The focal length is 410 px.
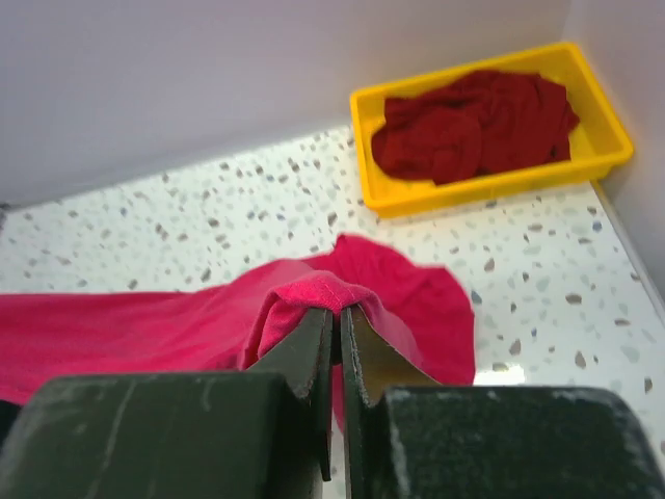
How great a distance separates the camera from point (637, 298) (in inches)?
20.21

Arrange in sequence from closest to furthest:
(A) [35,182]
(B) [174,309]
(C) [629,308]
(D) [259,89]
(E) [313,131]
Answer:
(B) [174,309]
(C) [629,308]
(D) [259,89]
(E) [313,131]
(A) [35,182]

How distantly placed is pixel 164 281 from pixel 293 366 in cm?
67.3

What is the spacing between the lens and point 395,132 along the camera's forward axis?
69.3 centimetres

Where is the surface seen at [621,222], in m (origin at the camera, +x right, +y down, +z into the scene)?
(0.401, -0.047, 0.577)

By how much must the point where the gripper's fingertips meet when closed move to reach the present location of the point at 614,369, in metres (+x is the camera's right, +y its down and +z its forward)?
(0.329, 0.118, 0.334)

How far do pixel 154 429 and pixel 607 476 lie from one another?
0.111ft

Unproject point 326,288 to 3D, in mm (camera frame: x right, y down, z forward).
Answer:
(-3, 8, 98)

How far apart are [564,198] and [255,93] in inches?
20.94

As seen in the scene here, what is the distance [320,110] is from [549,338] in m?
0.539

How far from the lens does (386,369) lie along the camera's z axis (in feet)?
0.264

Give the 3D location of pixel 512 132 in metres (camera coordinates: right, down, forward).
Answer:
(0.261, -0.187, 0.617)

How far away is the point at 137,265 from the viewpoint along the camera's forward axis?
719 millimetres

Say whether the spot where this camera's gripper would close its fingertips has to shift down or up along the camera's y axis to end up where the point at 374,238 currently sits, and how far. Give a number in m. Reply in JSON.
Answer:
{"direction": "up", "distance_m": 0.045}

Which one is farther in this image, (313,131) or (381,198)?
(313,131)

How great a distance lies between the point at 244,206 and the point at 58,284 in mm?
374

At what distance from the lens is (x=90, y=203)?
82.1 centimetres

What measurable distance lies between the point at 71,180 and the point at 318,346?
0.950 metres

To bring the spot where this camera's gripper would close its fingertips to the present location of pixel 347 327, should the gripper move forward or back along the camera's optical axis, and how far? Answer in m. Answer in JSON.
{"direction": "back", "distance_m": 0.041}

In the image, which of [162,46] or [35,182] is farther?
[35,182]

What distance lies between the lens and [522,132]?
0.617 m

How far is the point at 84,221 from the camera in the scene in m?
0.800

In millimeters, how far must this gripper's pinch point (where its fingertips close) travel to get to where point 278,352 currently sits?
60

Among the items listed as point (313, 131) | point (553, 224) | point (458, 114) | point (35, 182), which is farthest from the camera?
point (35, 182)

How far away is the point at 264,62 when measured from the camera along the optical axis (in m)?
0.664

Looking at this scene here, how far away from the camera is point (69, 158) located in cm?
79.3

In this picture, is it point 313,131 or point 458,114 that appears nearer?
point 458,114
